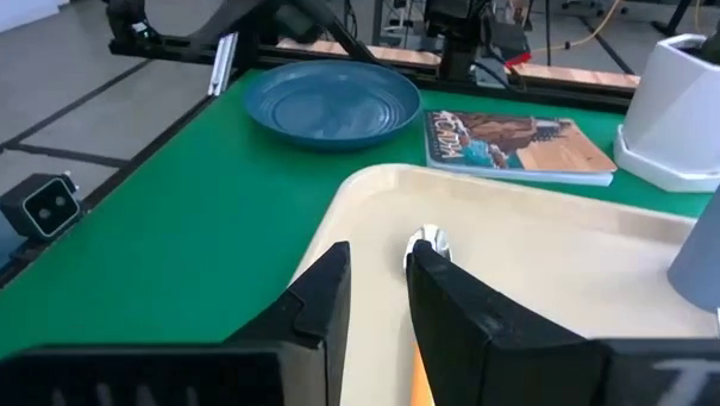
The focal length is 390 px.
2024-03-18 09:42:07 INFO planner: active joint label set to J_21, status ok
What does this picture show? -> A black gripper reaches over a cream tray holding a spoon with an orange handle, with a blue plate, a book and a white planter nearby on a green table.
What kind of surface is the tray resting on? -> A green tabletop
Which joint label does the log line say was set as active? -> J_21
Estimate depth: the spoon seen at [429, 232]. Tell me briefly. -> Looks like 369 mm.
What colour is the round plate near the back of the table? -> Blue
